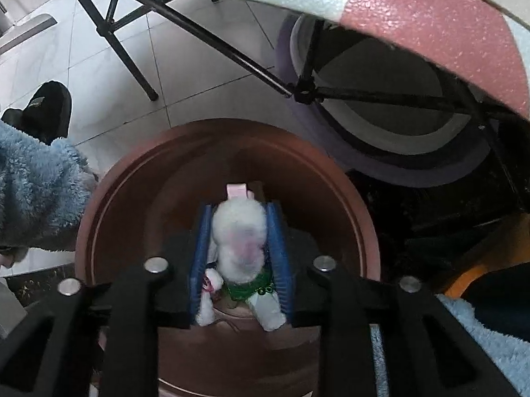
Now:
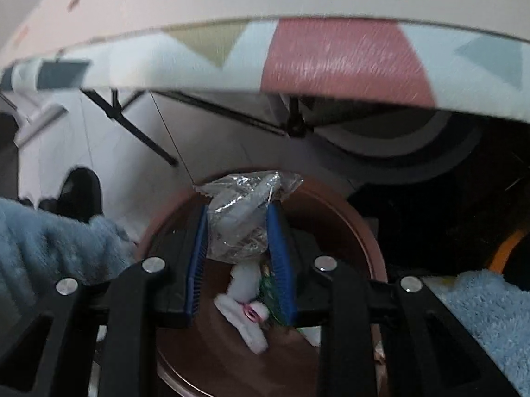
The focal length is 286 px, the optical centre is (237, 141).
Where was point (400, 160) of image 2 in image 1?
[400, 159]
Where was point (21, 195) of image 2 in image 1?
out of view
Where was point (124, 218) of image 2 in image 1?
[87, 144]
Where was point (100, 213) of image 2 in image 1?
[64, 135]
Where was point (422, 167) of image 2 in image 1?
[418, 173]
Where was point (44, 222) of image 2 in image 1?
[0, 135]
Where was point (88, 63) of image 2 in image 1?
out of view
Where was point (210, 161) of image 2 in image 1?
[193, 105]
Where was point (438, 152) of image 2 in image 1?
[438, 164]
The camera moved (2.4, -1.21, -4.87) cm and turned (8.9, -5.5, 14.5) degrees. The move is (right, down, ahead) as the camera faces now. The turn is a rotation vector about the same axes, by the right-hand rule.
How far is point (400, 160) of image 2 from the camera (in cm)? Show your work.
Match in image 1: (400, 159)
Lens distortion: too large to triangulate
Depth ≈ 37.9 cm
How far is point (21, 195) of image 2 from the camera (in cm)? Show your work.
Match in image 1: out of view, so can't triangulate
Depth ≈ 97.6 cm
